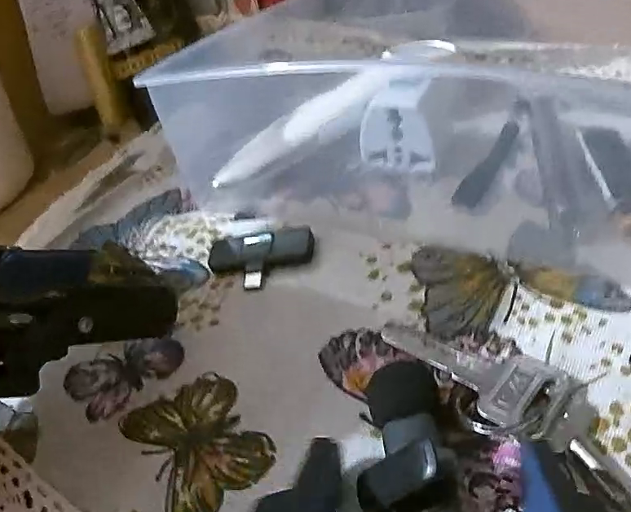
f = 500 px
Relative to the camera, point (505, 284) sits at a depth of 16.0 centimeters.
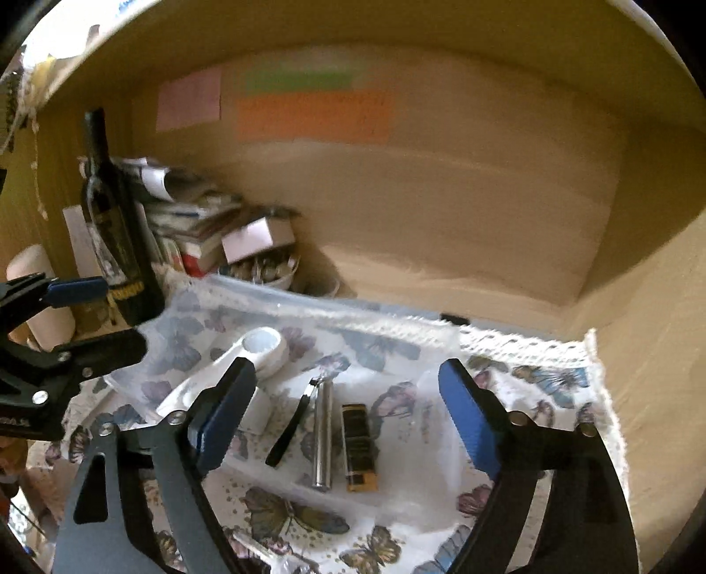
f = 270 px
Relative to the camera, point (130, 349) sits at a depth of 10.1 centimeters.
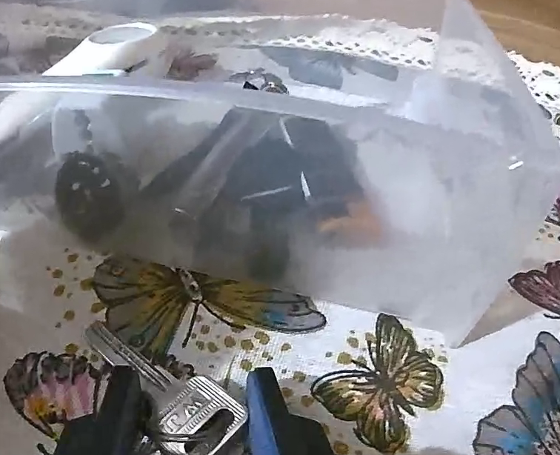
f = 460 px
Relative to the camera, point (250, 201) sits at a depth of 12.7 centimeters.
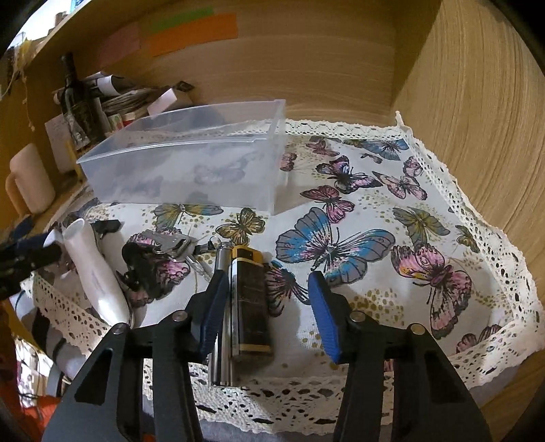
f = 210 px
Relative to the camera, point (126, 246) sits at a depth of 15.5 centimeters.
